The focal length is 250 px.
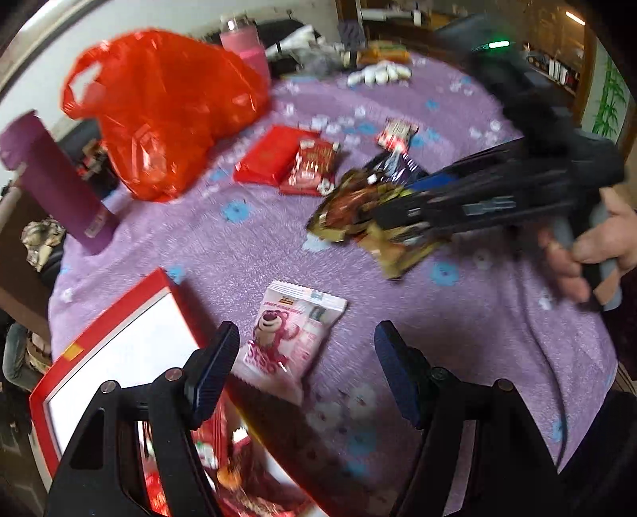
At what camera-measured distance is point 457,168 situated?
0.152 meters

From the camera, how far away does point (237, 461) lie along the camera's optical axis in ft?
0.331

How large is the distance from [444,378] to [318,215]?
0.137 metres

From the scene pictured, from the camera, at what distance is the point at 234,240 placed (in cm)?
20.7

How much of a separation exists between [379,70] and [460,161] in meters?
0.341

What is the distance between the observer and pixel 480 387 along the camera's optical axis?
0.064m

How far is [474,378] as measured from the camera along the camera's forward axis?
0.119 meters

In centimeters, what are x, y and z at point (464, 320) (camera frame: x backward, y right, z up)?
(-14.1, 10.9, -4.2)

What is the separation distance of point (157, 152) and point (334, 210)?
0.213 m

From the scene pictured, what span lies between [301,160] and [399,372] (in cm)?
20.2

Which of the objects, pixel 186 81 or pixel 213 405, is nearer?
pixel 213 405

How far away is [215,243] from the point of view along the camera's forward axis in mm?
209

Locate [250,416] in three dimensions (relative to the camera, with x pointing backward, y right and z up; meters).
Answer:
(-0.131, -0.036, -0.100)

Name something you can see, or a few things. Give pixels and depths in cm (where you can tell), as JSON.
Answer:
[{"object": "red tray", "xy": [167, 286]}, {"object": "pink bear snack packet", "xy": [290, 334], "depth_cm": 13.8}, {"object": "red plastic bag", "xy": [167, 111], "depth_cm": 20.8}]

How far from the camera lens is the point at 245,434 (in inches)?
4.43

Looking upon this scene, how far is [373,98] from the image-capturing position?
1.032 feet

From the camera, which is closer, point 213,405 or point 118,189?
point 213,405

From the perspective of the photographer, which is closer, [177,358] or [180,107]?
[177,358]
